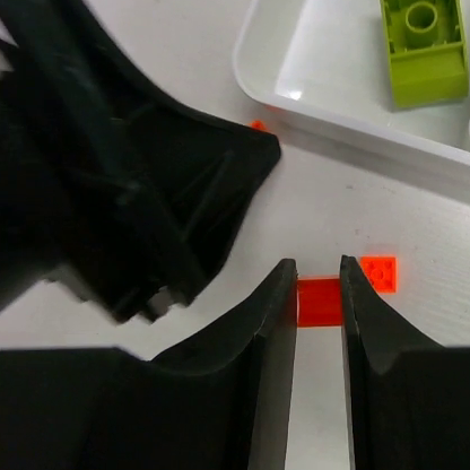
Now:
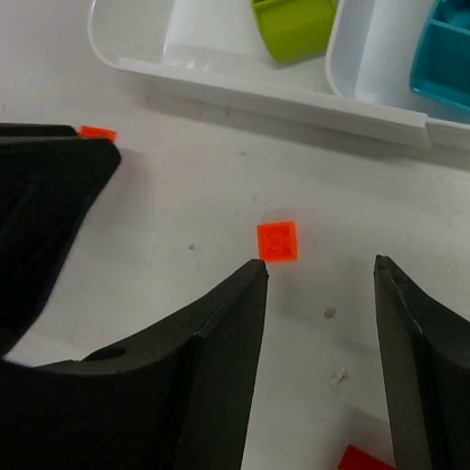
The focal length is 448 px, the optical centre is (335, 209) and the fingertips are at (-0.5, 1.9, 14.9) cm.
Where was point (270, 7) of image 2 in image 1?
[403, 59]
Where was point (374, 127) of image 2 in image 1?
out of view
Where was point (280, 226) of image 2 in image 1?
[383, 260]
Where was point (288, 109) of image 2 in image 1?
[417, 156]
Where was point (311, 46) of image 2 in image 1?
[428, 97]
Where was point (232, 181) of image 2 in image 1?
[336, 212]
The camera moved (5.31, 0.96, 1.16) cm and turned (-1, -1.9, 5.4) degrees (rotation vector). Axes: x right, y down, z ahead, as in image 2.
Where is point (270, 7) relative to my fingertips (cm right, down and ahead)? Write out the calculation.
Match in image 1: (403, 59)
Lens distortion: small
With the camera's turn undone = (403, 59) rotated by (1, 1.9, -5.4) degrees = (404, 43)
Parallax in x = 404 - 270 = 134 px
Pixels from centre = 404 - 335 = 69 px
Depth = (focal length * move right - pixels from centre * move ahead) / parallax = (448 * 5.31 - 69 * 1.16) / 134 = (2378.88 - 80.04) / 134 = 2298.84 / 134 = 17.2 cm
Right of the camera = (x - centre x) * depth / focal length = (270 - 335) * 17.2 / 448 = -2.5 cm
Down from the camera = (y - centre y) * depth / focal length = (7 - 209) * 17.2 / 448 = -7.8 cm
From the fingertips = (right, down, depth) - fingertips = (-2.5, -7.8, 17.2) - (-0.5, 1.9, 14.9) = (-2.0, -9.7, 2.3) cm
Between the fingers? no
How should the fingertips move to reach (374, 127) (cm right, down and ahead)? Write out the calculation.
Match in image 1: out of view, so can't triangulate
Depth ~ 15.6 cm
Right of the camera = (x - centre x) * depth / focal length = (374 - 335) * 15.6 / 448 = 1.4 cm
Down from the camera = (y - centre y) * depth / focal length = (127 - 209) * 15.6 / 448 = -2.9 cm
From the fingertips = (right, down, depth) - fingertips = (1.4, -2.9, 15.6) - (-0.5, 1.9, 14.9) = (1.9, -4.8, 0.7) cm
Between the fingers? no
